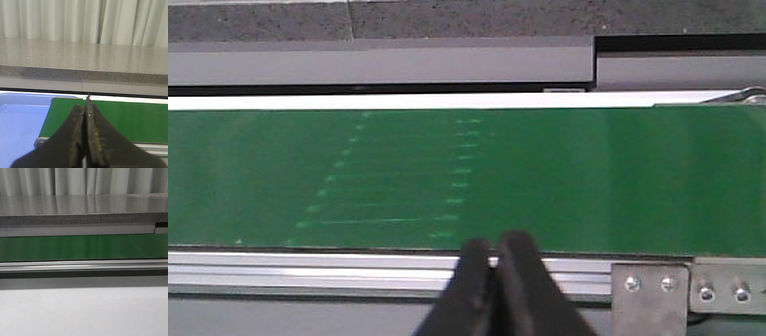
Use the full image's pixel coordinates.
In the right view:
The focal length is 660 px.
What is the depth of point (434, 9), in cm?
59.4
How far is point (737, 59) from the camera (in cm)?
59.9
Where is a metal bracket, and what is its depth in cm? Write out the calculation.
Pixel: (655, 315)
Opposite edges: (612, 322), (685, 323)
Apparent size = sqrt((685 - 612)^2 + (323 - 322)^2) = 73 px
Physical size ≈ 3.3 cm
Distance = focal length * physical size / apparent size = 660 * 3.3 / 73 = 29.8 cm
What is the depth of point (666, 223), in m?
0.32
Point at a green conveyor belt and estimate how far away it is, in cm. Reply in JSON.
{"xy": [429, 176], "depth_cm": 37.1}
